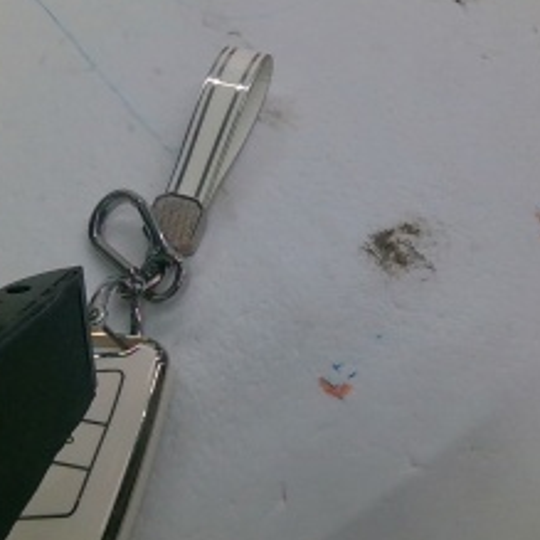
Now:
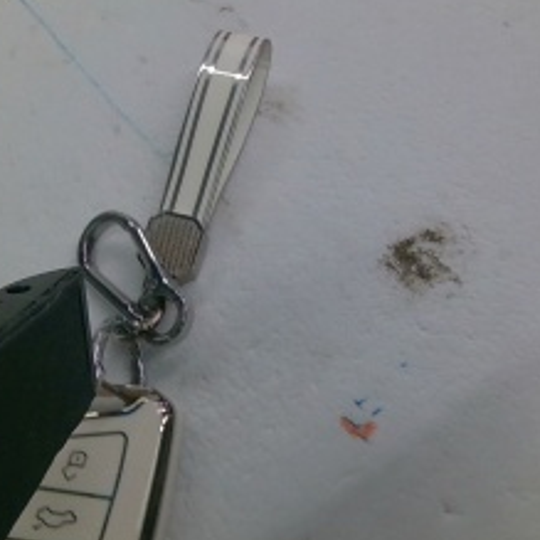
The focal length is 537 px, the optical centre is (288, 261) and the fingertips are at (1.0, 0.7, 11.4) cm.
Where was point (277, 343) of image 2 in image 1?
[264, 312]
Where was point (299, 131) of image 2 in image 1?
[294, 136]
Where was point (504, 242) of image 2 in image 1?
[475, 238]
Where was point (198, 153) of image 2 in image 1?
[201, 147]
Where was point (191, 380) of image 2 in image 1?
[183, 340]
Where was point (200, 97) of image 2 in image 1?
[205, 103]
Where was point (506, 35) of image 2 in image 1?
[484, 66]
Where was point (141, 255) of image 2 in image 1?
[146, 227]
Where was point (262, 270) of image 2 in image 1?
[254, 249]
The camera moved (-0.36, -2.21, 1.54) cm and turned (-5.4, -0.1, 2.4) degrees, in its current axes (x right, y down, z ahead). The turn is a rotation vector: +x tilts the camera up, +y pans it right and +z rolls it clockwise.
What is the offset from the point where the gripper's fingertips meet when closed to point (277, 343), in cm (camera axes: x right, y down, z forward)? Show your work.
In image 1: (264, 312)
Lens distortion: small
With the camera's turn undone = (264, 312) rotated by (5.4, 0.1, -2.4) degrees = (266, 262)
Shift in y = 262 − 343 = -81 px
Pixels from centre = 262 − 261 = 1 px
Depth = (focal length × move down − pixels from centre × move ahead) / shift = (537 × (-2.21) − 1 × 1.54) / (-81) = (-1186.77 − 1.54) / (-81) = -1188.31 / (-81) = 14.7 cm
Right of the camera = (x − centre x) × depth / focal length = (277 − 288) × 14.7 / 537 = -0.3 cm
Down from the camera = (y − centre y) × depth / focal length = (343 − 261) × 14.7 / 537 = 2.2 cm
Offset = (right, down, depth) − fingertips = (-0.3, 2.2, 14.7) − (1.0, 0.7, 11.4) = (-1.3, 1.5, 3.3) cm
Between the fingers? no
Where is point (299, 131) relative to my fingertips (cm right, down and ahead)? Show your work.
In image 1: (294, 136)
Lens distortion: small
With the camera's turn undone = (294, 136) rotated by (5.4, 0.1, -2.4) degrees = (289, 81)
Shift in y = 81 − 131 = -50 px
Pixels from centre = 81 − 261 = -180 px
Depth = (focal length × move down − pixels from centre × move ahead) / shift = (537 × (-2.21) − (-180) × 1.54) / (-50) = (-1186.77 − (-277.2)) / (-50) = -909.57 / (-50) = 18.2 cm
Right of the camera = (x − centre x) × depth / focal length = (299 − 288) × 18.2 / 537 = 0.4 cm
Down from the camera = (y − centre y) × depth / focal length = (131 − 261) × 18.2 / 537 = -4.4 cm
Offset = (right, down, depth) − fingertips = (0.4, -4.4, 18.2) − (1.0, 0.7, 11.4) = (-0.6, -5.1, 6.8) cm
Between the fingers? no
